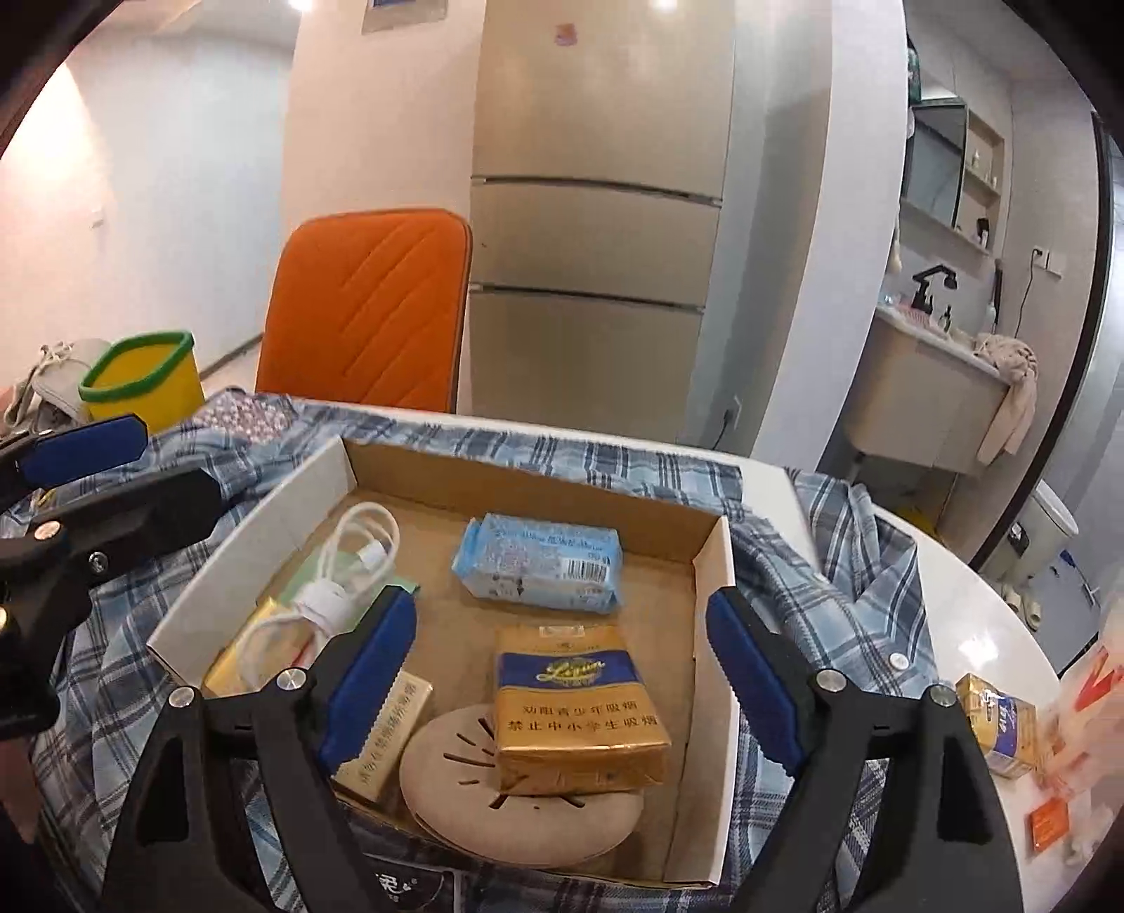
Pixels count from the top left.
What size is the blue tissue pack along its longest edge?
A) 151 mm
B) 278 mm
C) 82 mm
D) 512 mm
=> C
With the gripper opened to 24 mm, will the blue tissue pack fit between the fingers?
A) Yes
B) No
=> B
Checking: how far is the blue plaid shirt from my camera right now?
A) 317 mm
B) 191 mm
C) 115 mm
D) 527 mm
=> B
